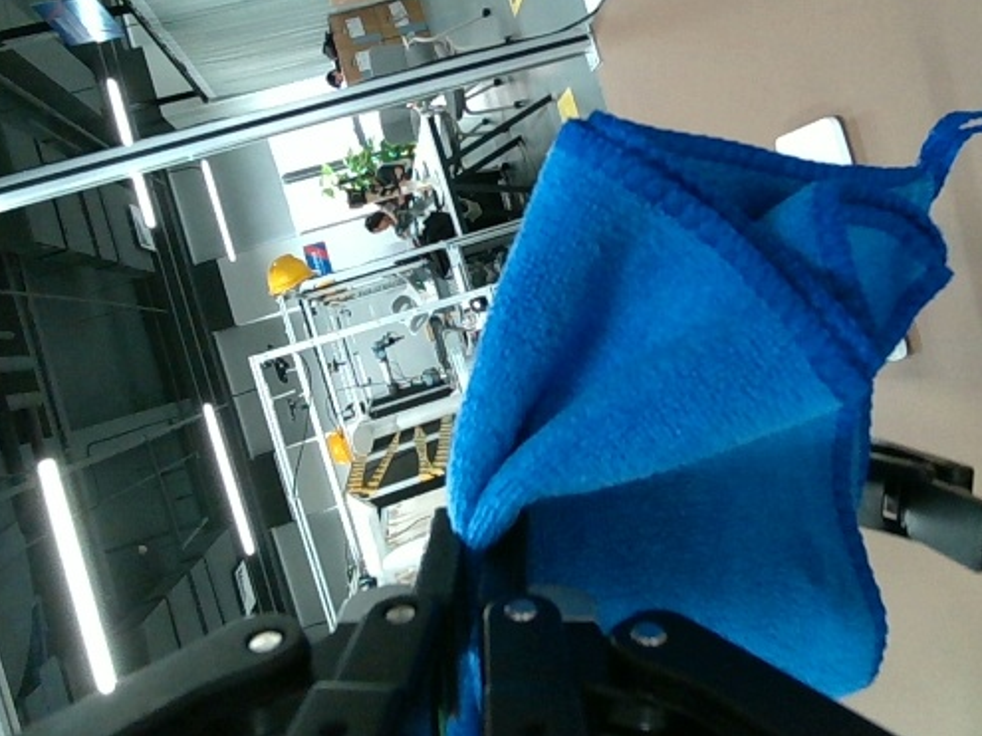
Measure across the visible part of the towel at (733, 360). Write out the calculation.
True size ~ 7.8 cm
Edges: (492, 303), (872, 393)
Apparent size = sqrt((872 - 492)**2 + (393 - 303)**2) = 391 px
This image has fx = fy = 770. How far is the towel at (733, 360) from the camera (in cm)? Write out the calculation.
Distance = focal length * true size / apparent size = 770 * 7.8 / 391 = 15.4 cm
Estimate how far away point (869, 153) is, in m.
0.701
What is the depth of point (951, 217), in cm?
62.5
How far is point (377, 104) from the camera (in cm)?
122.4
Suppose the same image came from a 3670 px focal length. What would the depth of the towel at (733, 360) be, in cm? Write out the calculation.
Distance = focal length * true size / apparent size = 3670 * 7.8 / 391 = 73.2 cm
